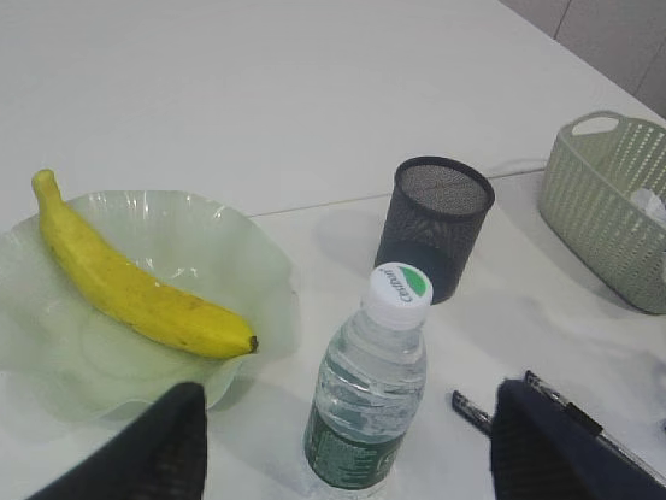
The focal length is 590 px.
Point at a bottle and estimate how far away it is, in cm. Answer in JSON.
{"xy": [371, 377], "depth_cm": 29.9}
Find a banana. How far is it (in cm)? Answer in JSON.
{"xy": [165, 313], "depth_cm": 42.3}
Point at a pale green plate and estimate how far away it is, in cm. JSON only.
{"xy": [34, 329], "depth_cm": 42.0}
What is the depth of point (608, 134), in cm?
65.3
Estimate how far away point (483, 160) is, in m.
0.720
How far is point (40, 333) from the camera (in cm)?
42.3
